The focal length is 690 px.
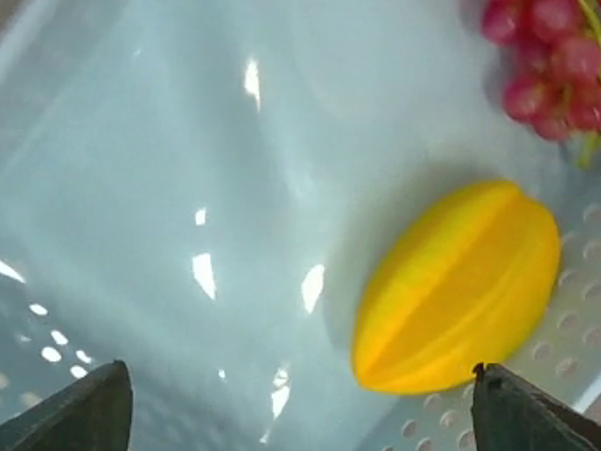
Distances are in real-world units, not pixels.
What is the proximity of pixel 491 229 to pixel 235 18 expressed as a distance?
0.123m

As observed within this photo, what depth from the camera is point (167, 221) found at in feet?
0.883

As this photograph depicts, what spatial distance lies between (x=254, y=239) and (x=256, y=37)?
0.252 feet

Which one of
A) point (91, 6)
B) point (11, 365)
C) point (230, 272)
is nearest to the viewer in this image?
point (91, 6)

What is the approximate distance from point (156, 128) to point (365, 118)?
0.082 m

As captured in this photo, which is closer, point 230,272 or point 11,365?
point 11,365

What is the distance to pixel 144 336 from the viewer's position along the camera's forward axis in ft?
0.906

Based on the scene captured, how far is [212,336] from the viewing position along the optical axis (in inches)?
11.11

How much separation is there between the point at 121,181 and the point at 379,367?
122 millimetres

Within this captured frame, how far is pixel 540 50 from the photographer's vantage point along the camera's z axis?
0.264 metres

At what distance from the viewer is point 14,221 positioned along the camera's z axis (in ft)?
0.847

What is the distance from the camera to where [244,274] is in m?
0.279

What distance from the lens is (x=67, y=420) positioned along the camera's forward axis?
107mm

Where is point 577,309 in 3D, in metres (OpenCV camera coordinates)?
(0.105, 0.032, 0.255)

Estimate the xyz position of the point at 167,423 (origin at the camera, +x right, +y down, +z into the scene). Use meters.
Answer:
(-0.057, 0.085, 0.286)

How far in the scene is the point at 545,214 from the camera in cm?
26.0

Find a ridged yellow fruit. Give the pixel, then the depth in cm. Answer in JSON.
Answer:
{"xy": [458, 288], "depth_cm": 25.2}

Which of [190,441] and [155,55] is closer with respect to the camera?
[155,55]
